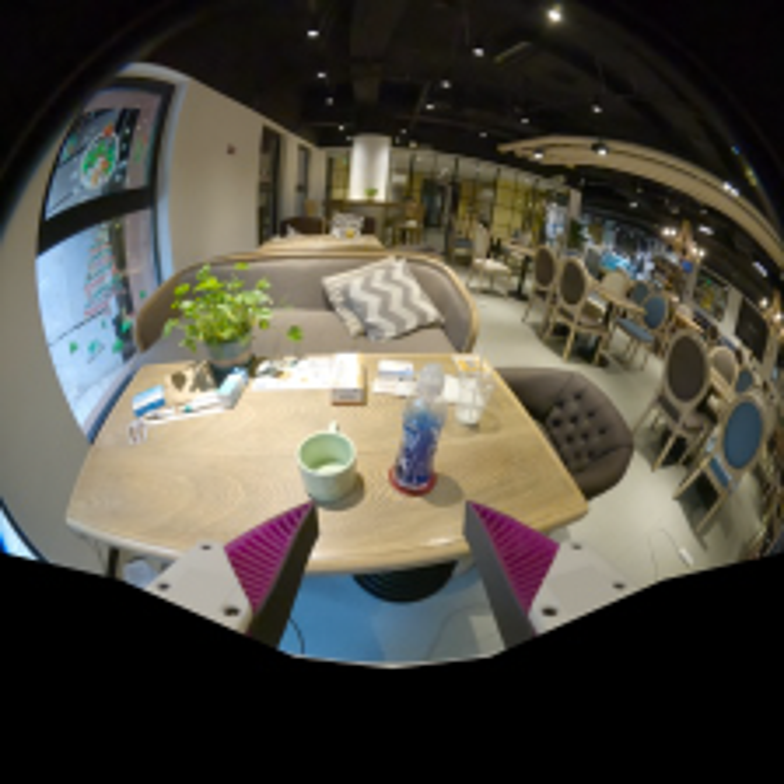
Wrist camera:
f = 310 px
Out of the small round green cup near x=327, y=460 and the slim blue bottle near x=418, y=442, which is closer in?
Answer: The slim blue bottle is closer.
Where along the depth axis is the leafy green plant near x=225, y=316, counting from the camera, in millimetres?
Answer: 653 mm or so.
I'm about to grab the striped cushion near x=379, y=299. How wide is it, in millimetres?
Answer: About 348 mm across.
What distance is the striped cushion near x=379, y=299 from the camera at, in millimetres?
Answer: Estimated at 1499 mm.
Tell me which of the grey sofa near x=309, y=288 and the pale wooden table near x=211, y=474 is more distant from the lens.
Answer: The grey sofa, by depth.
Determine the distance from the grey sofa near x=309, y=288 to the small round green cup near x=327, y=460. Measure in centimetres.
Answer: I'd say 136.4 cm.
